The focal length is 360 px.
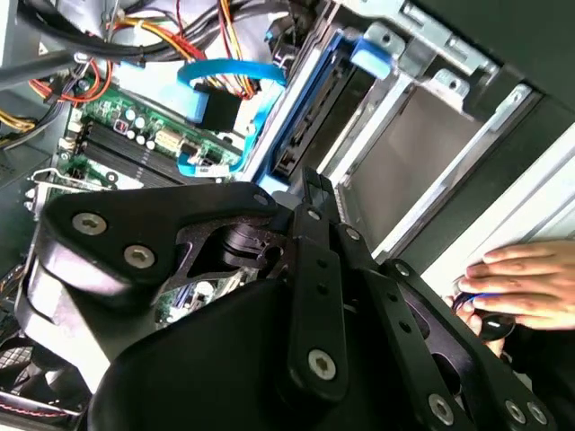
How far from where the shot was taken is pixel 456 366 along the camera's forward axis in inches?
3.78

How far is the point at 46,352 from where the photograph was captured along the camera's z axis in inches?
12.59

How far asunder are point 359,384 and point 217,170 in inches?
9.12

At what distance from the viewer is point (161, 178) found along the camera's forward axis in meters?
0.33

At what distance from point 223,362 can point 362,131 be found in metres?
0.13

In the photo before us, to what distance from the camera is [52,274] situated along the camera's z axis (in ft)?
0.22

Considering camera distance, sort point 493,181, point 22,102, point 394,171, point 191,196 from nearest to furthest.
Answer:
point 191,196, point 493,181, point 394,171, point 22,102

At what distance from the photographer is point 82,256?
0.07 m

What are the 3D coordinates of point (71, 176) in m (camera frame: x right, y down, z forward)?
(-0.201, -0.035, 0.330)

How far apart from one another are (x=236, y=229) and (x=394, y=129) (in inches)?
9.06

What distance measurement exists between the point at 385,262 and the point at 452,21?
9.0 centimetres

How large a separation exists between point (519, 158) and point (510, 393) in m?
0.11

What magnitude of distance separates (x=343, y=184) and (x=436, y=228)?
17.4 centimetres

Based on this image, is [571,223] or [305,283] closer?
[305,283]

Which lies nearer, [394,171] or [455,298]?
[394,171]

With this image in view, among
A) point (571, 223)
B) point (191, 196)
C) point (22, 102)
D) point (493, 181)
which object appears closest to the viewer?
point (191, 196)

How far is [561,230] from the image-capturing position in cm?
37.8

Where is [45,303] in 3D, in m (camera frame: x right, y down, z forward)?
(-0.049, 0.018, 0.072)

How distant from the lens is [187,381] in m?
0.06

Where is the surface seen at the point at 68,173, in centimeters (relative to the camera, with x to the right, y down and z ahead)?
(-20.5, -3.8, 33.2)

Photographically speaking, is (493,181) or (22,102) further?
(22,102)

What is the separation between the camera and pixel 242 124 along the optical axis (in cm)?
32.2

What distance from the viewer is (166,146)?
311 millimetres
